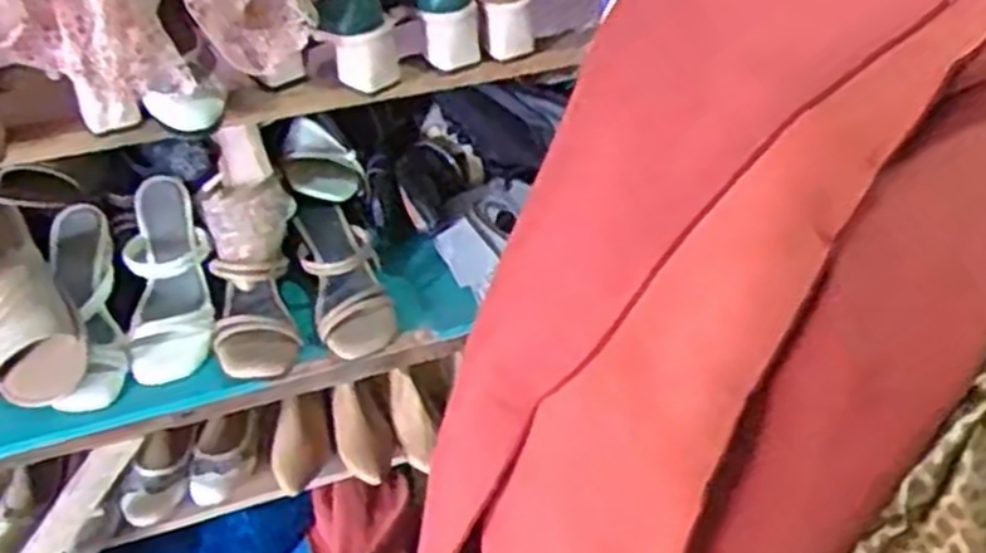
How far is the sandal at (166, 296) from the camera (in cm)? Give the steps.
Edge pixels: (159, 175), (174, 381)
True size across the view ≈ 22.5 cm
Size in pixels = √((174 − 159)² + (381 − 175)²) = 207 px
Focal length ≈ 980 px
Depth = focal length × true size / size in pixels = 980 × 22.5 / 207 = 106.5 cm
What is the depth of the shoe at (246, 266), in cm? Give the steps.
Edge pixels: (238, 124), (265, 377)
True size across the view ≈ 27.8 cm
Size in pixels = √((265 − 238)² + (377 − 124)²) = 254 px
Depth = focal length × true size / size in pixels = 980 × 27.8 / 254 = 107.3 cm
